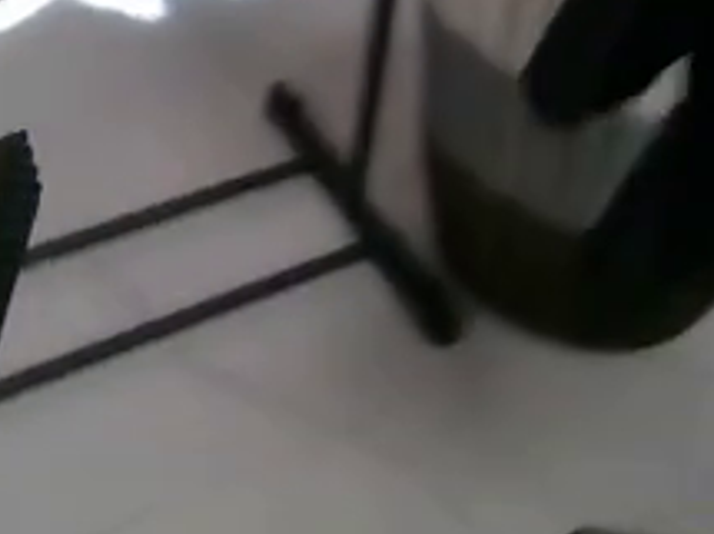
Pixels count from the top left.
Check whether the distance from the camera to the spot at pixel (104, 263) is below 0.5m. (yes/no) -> no
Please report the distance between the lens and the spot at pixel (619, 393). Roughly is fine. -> In this image, the depth of the spot at pixel (619, 393) is roughly 1.10m.
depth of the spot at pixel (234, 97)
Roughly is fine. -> The camera sees the spot at pixel (234, 97) at a depth of 1.28m.
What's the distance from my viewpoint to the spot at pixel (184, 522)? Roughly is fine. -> The scene depth at the spot at pixel (184, 522) is 0.95m.
